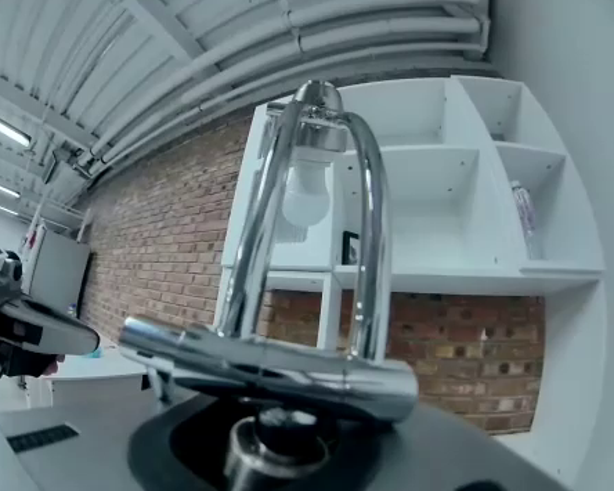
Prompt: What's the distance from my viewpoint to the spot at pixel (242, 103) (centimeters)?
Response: Estimated at 137.9cm.

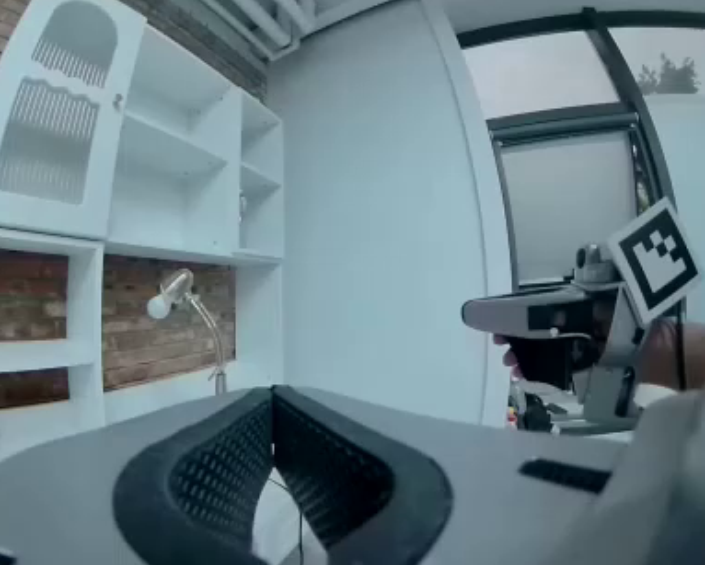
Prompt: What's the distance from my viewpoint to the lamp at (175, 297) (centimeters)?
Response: Estimated at 47.6cm.

